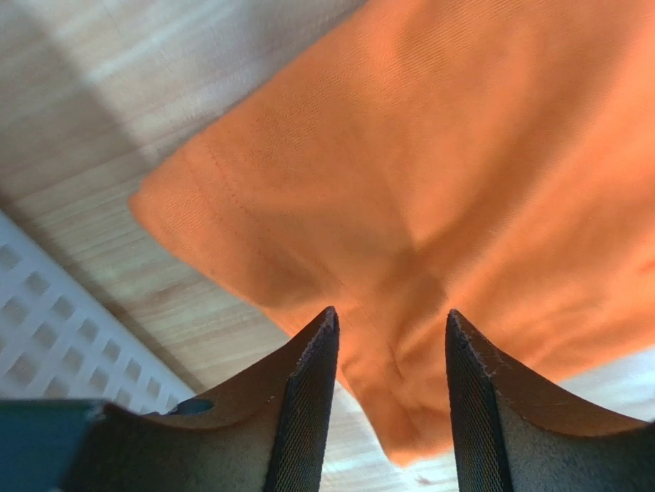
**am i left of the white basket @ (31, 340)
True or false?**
false

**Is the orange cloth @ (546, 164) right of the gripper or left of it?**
right

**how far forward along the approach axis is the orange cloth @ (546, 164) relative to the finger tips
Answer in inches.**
about 1.2 inches

